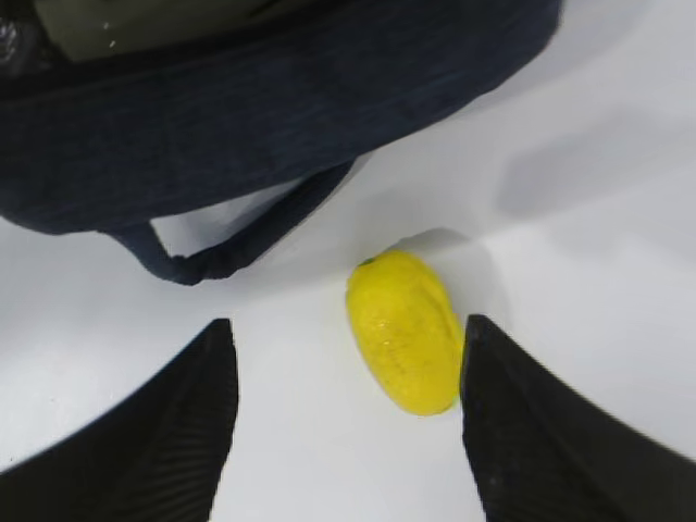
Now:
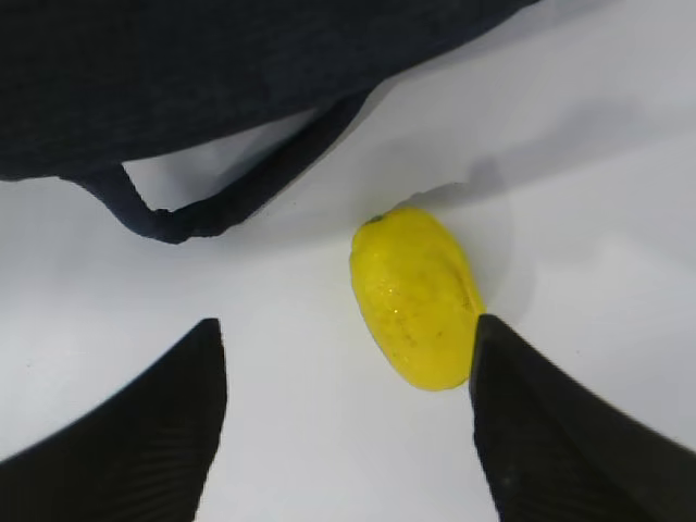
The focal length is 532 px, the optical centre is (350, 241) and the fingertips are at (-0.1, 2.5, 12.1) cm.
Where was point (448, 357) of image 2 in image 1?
[435, 384]
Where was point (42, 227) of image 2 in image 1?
[74, 279]
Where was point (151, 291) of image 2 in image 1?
[167, 331]
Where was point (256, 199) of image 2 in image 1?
[260, 245]
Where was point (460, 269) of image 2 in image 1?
[443, 303]
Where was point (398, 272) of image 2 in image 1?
[388, 308]
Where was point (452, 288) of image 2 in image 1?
[437, 321]
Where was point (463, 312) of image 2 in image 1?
[447, 342]
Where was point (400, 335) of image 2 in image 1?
[391, 364]
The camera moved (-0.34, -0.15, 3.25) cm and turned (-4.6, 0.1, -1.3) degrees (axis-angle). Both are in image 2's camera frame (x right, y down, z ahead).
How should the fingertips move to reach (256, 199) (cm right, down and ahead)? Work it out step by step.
Match in image 1: (260, 245)
Lens distortion: small
Without the rotation = (260, 245) rotated by (4.6, -0.1, 1.3) degrees = (259, 200)
Parallax in x = 259 - 256 = 3 px, too small to triangulate
Depth by eye ~ 22.5 cm
Right of the camera = (x - centre x) * depth / focal length = (256 - 350) * 22.5 / 532 = -4.0 cm
Down from the camera = (y - centre y) * depth / focal length = (199 - 241) * 22.5 / 532 = -1.8 cm
Offset = (right, down, depth) - fingertips = (-4.0, -1.8, 22.5) - (-0.1, 2.5, 12.1) = (-3.9, -4.3, 10.4) cm
Would closing now pinch that exact spot? no
